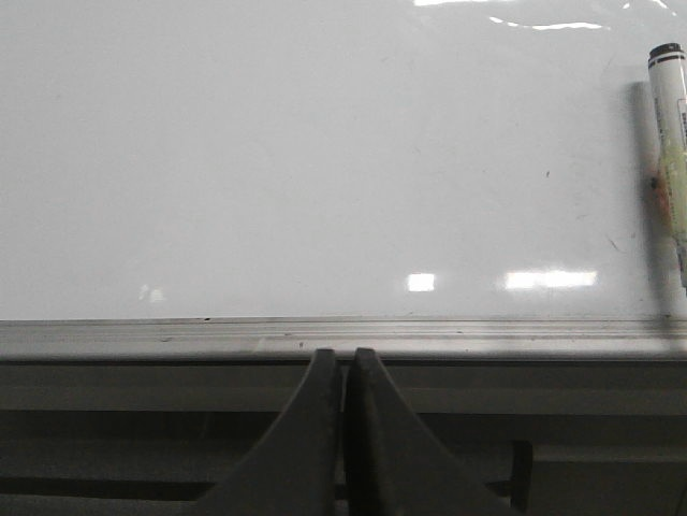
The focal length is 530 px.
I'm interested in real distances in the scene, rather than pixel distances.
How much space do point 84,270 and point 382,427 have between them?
0.249 metres

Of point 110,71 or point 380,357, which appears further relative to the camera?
point 110,71

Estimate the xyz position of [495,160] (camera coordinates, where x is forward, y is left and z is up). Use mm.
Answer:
(268, -76, 38)

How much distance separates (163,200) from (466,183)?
6.30 inches

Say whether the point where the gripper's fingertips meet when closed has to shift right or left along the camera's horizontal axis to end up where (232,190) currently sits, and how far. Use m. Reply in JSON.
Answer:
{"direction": "left", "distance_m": 0.059}

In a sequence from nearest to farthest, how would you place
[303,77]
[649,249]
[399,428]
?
[399,428]
[649,249]
[303,77]

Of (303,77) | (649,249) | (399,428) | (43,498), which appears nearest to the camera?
(399,428)

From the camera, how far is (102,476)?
35.3 cm

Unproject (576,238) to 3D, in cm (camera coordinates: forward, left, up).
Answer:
(25.9, -11.3, -0.1)

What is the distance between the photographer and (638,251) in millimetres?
256

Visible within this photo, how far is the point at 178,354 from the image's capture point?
267mm

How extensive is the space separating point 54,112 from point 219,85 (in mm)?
96

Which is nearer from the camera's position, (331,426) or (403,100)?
(331,426)

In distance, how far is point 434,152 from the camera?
0.893 ft

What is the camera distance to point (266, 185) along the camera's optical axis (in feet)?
0.920

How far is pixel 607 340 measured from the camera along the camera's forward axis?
251 mm

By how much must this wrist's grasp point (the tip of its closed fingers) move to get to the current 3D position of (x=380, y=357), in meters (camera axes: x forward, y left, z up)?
(0.141, -0.018, -0.026)

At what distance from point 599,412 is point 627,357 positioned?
0.063m

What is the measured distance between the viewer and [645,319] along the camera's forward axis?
0.253m

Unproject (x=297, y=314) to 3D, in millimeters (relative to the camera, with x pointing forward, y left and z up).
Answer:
(269, 23, -40)

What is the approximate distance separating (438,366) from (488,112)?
130mm

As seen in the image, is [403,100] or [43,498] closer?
[403,100]

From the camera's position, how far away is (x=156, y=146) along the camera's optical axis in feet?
0.955

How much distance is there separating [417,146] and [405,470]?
0.720ft

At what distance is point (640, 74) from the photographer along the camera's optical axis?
265mm

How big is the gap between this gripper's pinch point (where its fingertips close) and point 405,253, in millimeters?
156

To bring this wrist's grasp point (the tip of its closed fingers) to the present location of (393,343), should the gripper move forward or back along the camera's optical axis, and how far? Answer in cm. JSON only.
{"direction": "forward", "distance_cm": 14.2}
